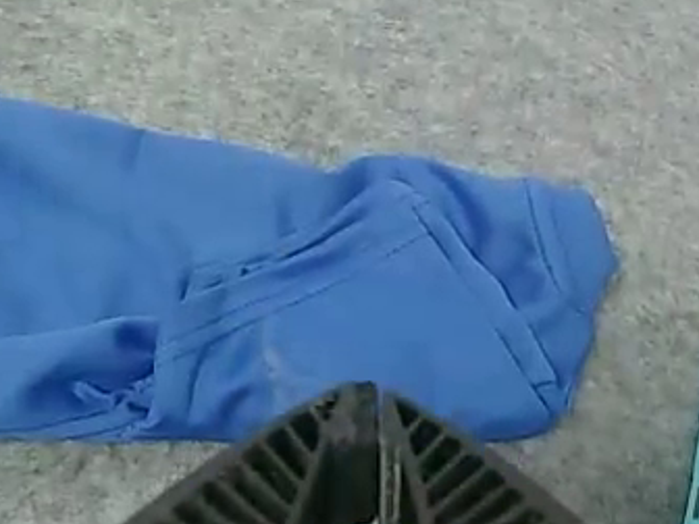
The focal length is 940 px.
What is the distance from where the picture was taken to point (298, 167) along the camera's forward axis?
0.38m

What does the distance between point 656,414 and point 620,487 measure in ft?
0.11

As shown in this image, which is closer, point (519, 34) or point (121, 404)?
point (121, 404)

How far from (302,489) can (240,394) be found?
8.34 inches

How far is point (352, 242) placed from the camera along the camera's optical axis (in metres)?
0.35

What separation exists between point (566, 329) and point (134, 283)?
162mm

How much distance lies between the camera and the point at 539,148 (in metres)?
0.41

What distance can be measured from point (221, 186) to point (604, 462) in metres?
0.18

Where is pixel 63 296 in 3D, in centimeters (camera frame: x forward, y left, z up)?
(34.4, 10.1, -1.2)

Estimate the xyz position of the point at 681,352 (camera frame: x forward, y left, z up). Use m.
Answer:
(0.365, -0.132, -0.036)

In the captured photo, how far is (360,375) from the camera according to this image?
32.7 cm

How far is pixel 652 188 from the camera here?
409 millimetres

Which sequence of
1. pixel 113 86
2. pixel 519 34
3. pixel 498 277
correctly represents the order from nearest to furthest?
pixel 498 277, pixel 113 86, pixel 519 34

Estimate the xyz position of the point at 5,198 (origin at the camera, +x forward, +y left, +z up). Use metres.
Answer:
(0.362, 0.127, 0.024)

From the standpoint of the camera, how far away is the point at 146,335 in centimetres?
32.4

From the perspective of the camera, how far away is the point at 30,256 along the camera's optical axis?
1.155ft

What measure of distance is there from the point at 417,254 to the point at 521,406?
0.222ft

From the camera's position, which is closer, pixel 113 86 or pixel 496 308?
pixel 496 308

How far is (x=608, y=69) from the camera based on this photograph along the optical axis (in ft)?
1.47

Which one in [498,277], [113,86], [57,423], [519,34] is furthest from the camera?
[519,34]

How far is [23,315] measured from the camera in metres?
0.34

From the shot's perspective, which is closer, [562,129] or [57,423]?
[57,423]

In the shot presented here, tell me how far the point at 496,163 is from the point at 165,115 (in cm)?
14.1
